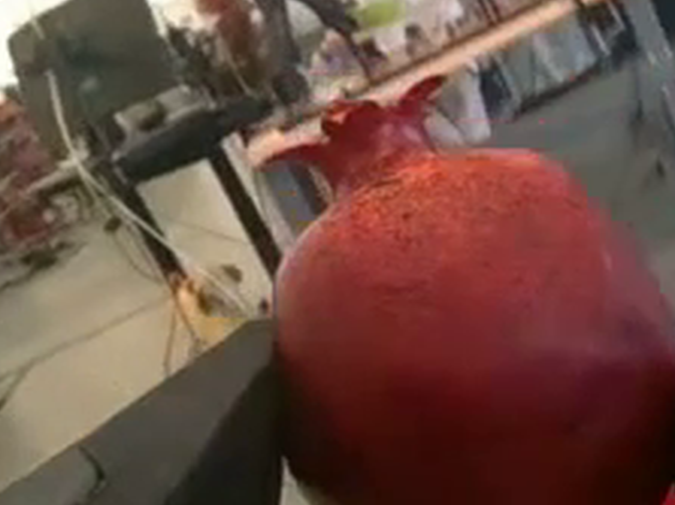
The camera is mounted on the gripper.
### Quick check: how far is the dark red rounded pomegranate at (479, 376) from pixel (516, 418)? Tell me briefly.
Straight line: 0.005 m.

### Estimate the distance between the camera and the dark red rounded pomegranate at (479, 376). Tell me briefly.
Somewhere near 0.090 m.

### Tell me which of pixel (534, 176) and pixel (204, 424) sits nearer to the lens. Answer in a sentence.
Pretty sure it's pixel (204, 424).

